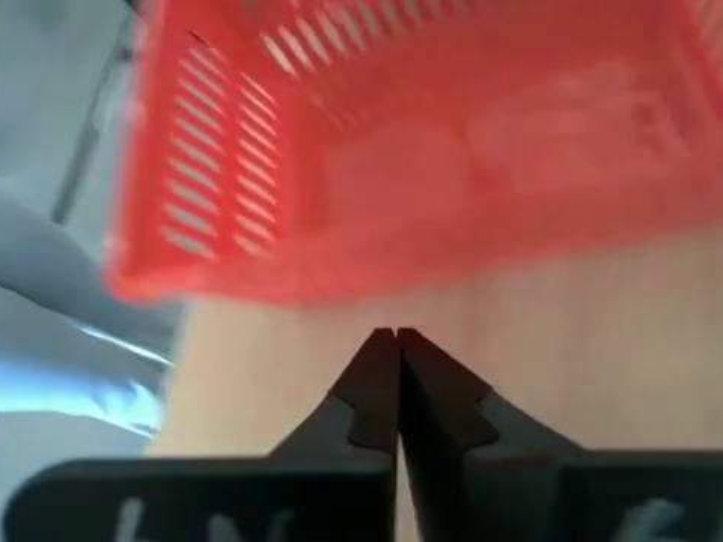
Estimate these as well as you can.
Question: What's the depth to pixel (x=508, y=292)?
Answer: 241 mm

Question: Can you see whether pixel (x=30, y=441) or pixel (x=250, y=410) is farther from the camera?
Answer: Pixel (x=30, y=441)

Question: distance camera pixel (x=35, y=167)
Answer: 1630 mm

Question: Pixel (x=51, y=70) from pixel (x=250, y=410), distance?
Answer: 2090 mm

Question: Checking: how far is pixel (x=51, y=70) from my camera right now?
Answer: 1822 mm

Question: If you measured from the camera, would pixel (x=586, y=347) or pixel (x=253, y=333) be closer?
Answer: Pixel (x=586, y=347)

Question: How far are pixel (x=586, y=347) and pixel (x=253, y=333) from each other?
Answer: 178 mm

